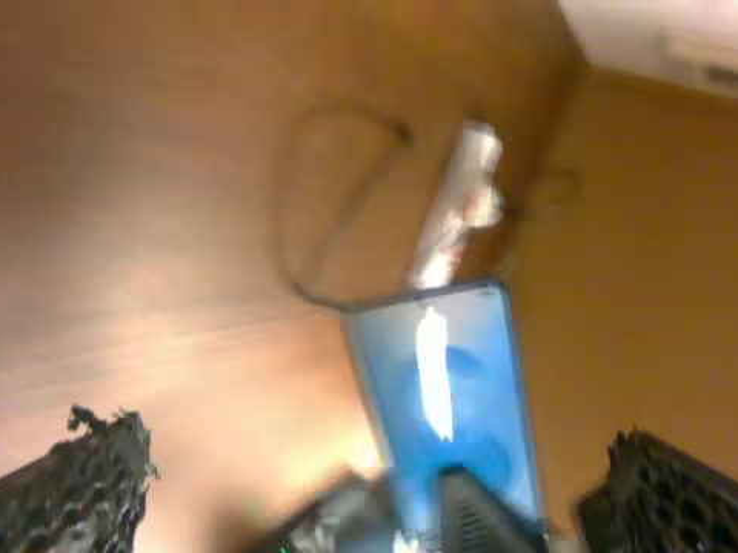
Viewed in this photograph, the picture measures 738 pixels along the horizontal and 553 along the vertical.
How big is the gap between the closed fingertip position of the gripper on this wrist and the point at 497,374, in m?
0.151

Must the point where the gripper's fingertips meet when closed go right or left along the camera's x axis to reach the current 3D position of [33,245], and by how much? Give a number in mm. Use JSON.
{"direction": "left", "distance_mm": 167}

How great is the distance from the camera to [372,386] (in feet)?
0.814

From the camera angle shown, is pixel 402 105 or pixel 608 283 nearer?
pixel 402 105

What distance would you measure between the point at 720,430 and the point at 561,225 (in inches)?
16.99

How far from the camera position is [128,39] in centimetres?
24.3

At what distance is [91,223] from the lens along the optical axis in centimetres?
26.9

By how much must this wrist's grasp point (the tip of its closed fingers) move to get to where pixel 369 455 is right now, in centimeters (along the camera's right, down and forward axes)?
(-0.1, 25.8, 71.7)

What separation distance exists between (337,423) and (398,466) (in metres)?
0.406

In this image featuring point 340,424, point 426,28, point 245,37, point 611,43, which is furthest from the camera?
point 611,43

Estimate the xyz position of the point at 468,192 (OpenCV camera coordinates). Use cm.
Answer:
(11.7, -9.8, 58.4)

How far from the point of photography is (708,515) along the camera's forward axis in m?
0.063

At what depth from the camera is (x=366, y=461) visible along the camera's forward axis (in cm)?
81.3

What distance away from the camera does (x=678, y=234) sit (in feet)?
2.676

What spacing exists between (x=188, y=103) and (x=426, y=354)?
19.2cm

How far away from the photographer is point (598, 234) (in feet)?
2.922

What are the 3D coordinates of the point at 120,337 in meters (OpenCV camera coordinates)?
(-0.153, 0.038, 0.314)

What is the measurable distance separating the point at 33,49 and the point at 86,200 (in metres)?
0.073

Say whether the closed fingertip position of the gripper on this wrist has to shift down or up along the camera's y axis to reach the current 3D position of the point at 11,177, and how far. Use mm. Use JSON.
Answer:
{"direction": "up", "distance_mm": 79}

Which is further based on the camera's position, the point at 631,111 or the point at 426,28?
the point at 631,111

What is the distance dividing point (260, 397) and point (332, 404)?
0.154 meters

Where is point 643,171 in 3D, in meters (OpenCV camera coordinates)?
(0.481, -0.185, 0.850)

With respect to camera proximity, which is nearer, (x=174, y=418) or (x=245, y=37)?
(x=245, y=37)

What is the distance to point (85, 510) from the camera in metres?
0.076

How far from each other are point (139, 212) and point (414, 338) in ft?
0.570

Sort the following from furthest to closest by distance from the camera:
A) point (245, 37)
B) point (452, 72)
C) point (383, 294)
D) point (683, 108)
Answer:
1. point (683, 108)
2. point (383, 294)
3. point (452, 72)
4. point (245, 37)

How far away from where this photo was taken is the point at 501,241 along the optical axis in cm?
89.5
